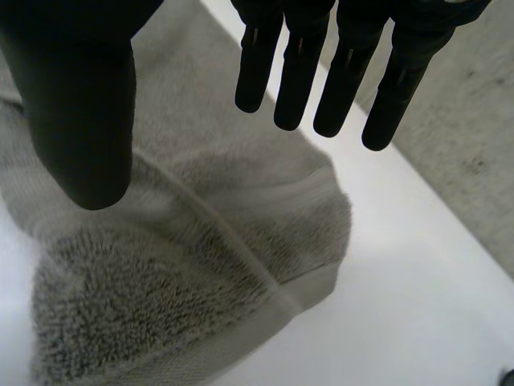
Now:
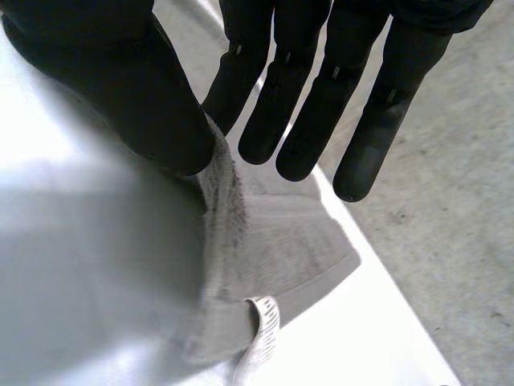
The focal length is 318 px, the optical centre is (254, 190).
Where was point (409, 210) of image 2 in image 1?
[489, 155]
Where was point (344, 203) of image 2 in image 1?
[408, 157]
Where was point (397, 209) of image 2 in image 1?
[472, 156]
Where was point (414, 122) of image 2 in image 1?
[486, 46]
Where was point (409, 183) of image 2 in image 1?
[485, 123]
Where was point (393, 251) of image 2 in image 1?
[472, 205]
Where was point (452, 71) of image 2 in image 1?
out of view
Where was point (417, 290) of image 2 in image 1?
[507, 248]
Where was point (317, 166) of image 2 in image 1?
hidden
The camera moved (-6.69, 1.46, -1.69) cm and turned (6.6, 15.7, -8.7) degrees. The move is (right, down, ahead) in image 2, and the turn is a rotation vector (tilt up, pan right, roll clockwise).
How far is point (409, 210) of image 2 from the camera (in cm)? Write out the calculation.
In image 1: (489, 155)
Lens distortion: small
Without the rotation = (489, 155) rotated by (-6.6, -15.7, 8.7) degrees = (374, 219)
Parallax in x = 374 − 409 = -35 px
Pixels from centre = 374 − 254 = 120 px
Depth = (focal length × move right − pixels from centre × move ahead) / parallax = (318 × (-6.69) − 120 × (-1.69)) / (-35) = (-2127.42 − (-202.8)) / (-35) = -1924.62 / (-35) = 55.0 cm
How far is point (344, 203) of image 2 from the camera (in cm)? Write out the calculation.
In image 1: (408, 157)
Lens distortion: small
Without the rotation = (408, 157) rotated by (-6.6, -15.7, 8.7) degrees = (311, 210)
Parallax in x = 311 − 344 = -33 px
Pixels from centre = 311 − 254 = 57 px
Depth = (focal length × move right − pixels from centre × move ahead) / parallax = (318 × (-6.69) − 57 × (-1.69)) / (-33) = (-2127.42 − (-96.33)) / (-33) = -2031.09 / (-33) = 61.5 cm
